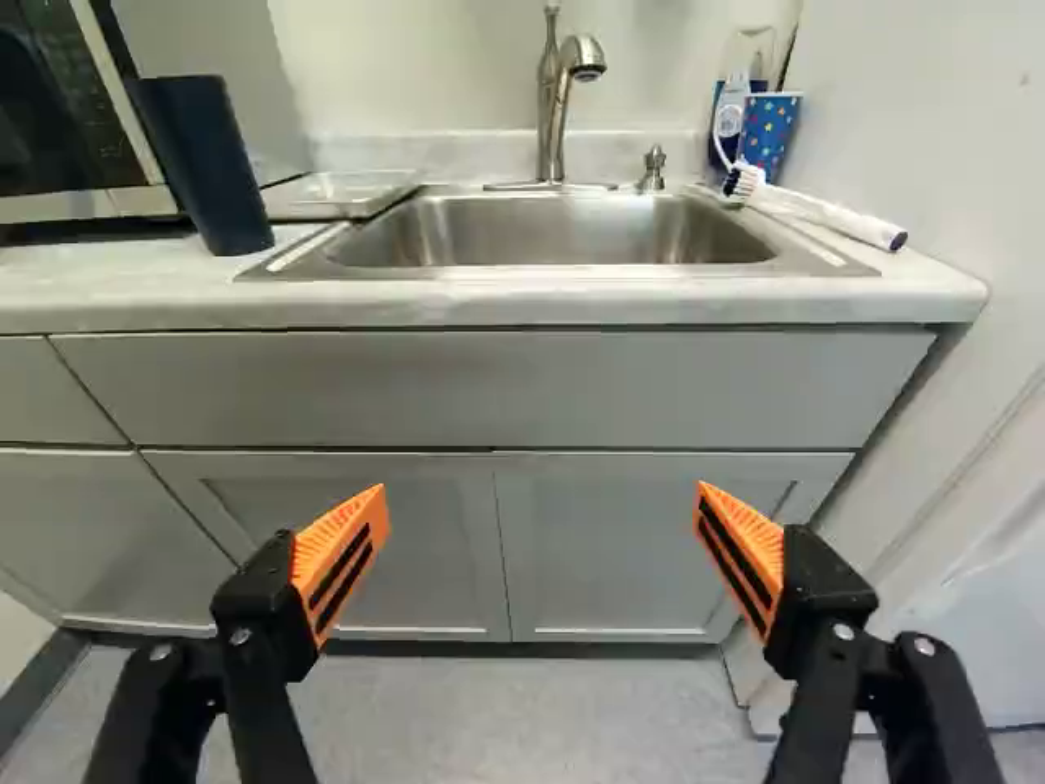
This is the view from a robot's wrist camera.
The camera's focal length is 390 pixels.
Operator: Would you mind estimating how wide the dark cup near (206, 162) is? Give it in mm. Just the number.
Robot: 85
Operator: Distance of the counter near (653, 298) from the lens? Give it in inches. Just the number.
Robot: 14.1
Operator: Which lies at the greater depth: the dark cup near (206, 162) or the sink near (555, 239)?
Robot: sink
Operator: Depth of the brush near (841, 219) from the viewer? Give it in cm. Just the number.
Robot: 47.0
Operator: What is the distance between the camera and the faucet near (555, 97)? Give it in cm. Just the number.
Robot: 62.8
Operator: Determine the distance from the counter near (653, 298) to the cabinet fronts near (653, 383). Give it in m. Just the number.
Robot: 0.086
